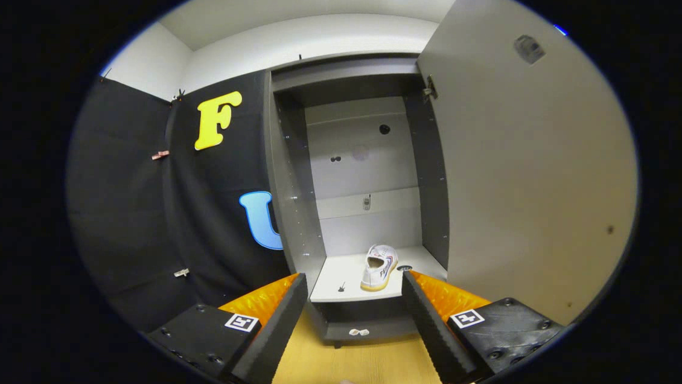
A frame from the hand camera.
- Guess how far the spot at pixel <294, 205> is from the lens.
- around 0.489 m
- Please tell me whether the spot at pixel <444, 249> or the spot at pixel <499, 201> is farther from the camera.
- the spot at pixel <444, 249>
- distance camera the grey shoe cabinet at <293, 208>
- around 0.482 m
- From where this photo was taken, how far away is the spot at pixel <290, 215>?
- around 0.453 m
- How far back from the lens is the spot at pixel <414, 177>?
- around 0.649 m
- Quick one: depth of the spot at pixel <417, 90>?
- around 0.465 m
